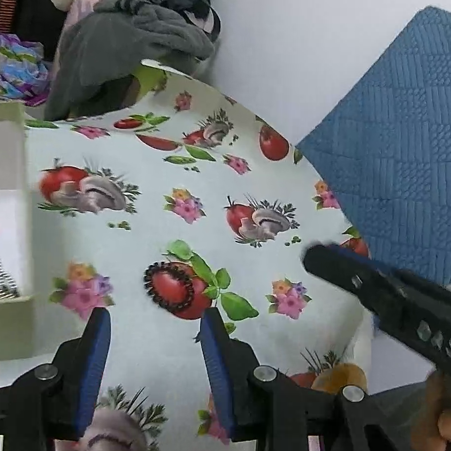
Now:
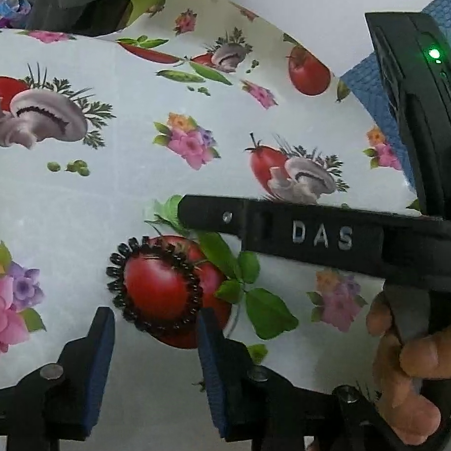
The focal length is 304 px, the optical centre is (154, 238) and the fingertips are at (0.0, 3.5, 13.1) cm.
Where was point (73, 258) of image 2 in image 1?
[127, 271]
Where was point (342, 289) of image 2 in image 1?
[292, 292]
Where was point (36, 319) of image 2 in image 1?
[110, 300]
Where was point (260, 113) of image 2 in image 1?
[235, 179]
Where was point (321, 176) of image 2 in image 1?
[279, 219]
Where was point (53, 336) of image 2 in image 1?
[119, 308]
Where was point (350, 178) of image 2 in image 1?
[300, 218]
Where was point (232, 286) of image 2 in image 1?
[212, 289]
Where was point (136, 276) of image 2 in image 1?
[159, 281]
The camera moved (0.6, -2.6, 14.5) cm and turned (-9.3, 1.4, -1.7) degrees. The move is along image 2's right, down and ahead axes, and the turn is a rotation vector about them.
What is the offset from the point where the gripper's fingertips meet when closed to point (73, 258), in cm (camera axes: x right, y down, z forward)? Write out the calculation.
Same point in image 1: (127, 271)
Lens distortion: small
With the camera's turn undone = (127, 271) rotated by (9.3, -1.4, 1.7) degrees = (119, 221)
Shift in x = 119 - 73 = 46 px
Pixels from centre = 119 - 154 = -35 px
Depth = (focal length * move right - pixels from centre * move ahead) / shift = (304 * 0.6 - (-35) * 14.5) / 46 = (182.4 - (-507.5)) / 46 = 689.9 / 46 = 15.0 cm
Right of the camera = (x - centre x) * depth / focal length = (73 - 154) * 15.0 / 304 = -4.0 cm
Down from the camera = (y - centre y) * depth / focal length = (258 - 238) * 15.0 / 304 = 1.0 cm
From the fingertips = (right, down, depth) - fingertips = (-4.0, 1.0, 15.0) - (0.0, 3.5, 13.1) = (-4.0, -2.5, 1.9) cm
If I closed now, would that point be between the fingertips? no
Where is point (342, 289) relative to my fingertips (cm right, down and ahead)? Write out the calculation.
Same point in image 1: (292, 292)
Lens distortion: too large to triangulate
Estimated depth ~ 21.2 cm
Right of the camera ~ 15.3 cm
Down from the camera ~ 4.1 cm
From the fingertips = (right, down, depth) - fingertips = (15.3, 4.1, 21.2) - (0.0, 3.5, 13.1) = (15.3, 0.6, 8.1) cm
If I closed now, would that point be between the fingertips? no
